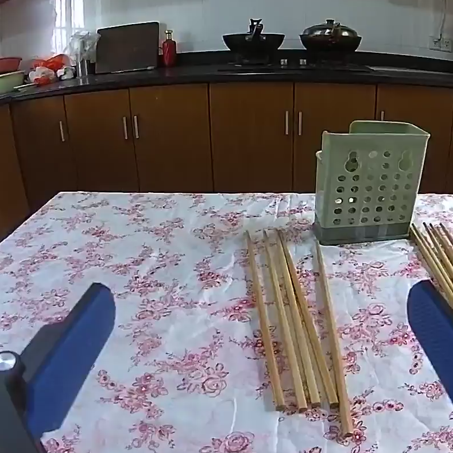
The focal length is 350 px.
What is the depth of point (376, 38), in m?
1.932
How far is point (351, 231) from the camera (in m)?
0.436
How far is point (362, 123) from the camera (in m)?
0.445
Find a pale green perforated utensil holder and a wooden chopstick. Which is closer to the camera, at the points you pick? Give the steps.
Pale green perforated utensil holder: at (368, 167), depth ≈ 40.2 cm
Wooden chopstick: at (295, 281), depth ≈ 36.0 cm
Compare the depths: 36.0 < 40.2
Answer: wooden chopstick
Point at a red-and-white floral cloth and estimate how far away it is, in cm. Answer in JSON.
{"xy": [174, 445], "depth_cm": 18.6}
